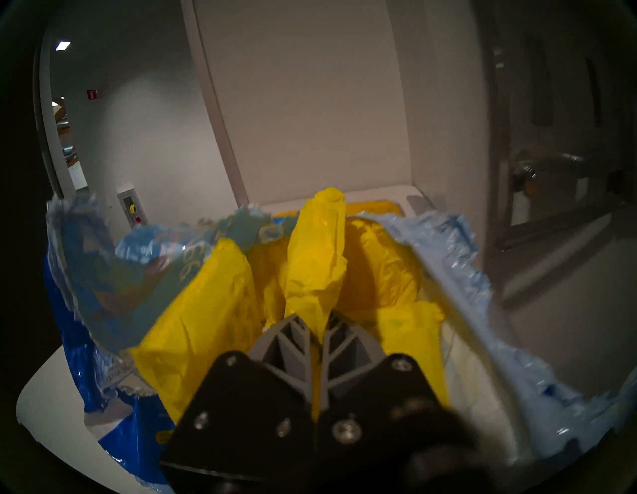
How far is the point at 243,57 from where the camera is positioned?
20.07 inches

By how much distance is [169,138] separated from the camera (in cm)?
221.4

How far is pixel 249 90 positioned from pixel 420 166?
0.44m

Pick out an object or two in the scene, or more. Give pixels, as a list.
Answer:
- torn blue-and-yellow bag (102, 276)

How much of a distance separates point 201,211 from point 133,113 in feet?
4.12

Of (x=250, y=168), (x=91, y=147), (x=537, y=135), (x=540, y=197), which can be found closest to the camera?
(x=537, y=135)

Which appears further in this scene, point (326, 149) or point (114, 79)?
point (114, 79)

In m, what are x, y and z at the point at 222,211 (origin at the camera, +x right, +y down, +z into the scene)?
(-1.002, -0.392, 2.490)

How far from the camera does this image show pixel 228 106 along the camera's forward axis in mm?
568

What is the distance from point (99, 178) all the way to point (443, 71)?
3695 mm

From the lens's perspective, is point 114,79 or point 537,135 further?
point 114,79

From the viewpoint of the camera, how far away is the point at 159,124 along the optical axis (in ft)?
7.08

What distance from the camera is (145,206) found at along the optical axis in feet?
8.51

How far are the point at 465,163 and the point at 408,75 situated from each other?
0.839 feet

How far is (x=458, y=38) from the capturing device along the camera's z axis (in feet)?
0.77

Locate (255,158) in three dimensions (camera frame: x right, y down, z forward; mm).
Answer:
(-162, -235, 619)

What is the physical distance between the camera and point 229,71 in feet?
1.73

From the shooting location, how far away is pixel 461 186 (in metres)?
0.32
